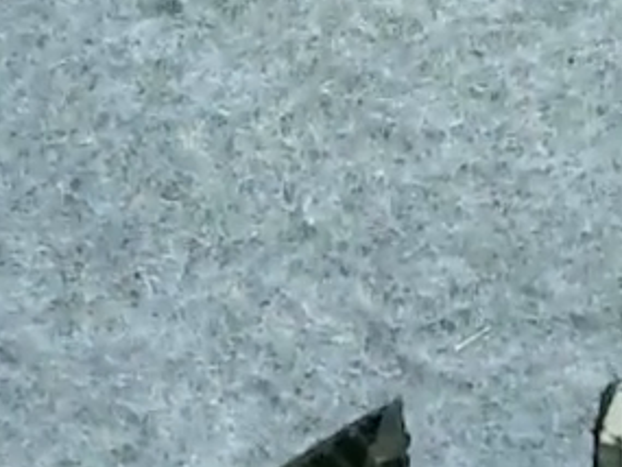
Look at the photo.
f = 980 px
Q1. How far back from the lens is the spot at (343, 1) (inches)? Digits only.
A1. 6.7

Q2. What's the distance between the spot at (219, 136) and the spot at (193, 435) (inches)? Digits only.
A2. 2.0

Q3. Under 8.7in from the camera, the spot at (193, 435)?
A3. Yes.

Q4. I need the actual distance from the spot at (343, 1) to the spot at (25, 406), not the on-screen one. Report lengths in inches. Digits only.
A4. 3.4

Q5. How far does the camera sit from the spot at (25, 406) (inches)? Digits only.
A5. 6.9

Q6. Is the separation between the spot at (311, 367) and the camera under 15in?
A6. Yes.

Q7. How far off is the spot at (103, 269) from whoever took this picture (inches)? Digits only.
A7. 6.9

